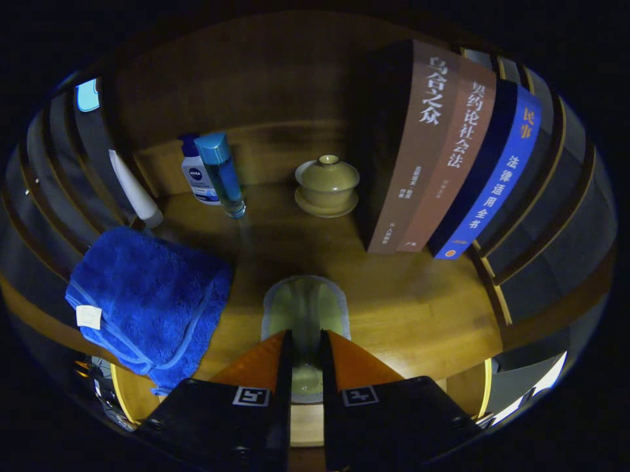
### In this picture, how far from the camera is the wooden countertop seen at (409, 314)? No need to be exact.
About 20 cm from the camera.

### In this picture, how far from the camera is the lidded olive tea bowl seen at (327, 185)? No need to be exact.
About 25 cm from the camera.

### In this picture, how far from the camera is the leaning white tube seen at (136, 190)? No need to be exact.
About 22 cm from the camera.

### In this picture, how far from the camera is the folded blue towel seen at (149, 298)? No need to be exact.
About 14 cm from the camera.

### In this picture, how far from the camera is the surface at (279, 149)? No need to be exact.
About 29 cm from the camera.

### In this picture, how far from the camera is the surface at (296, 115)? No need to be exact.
About 24 cm from the camera.

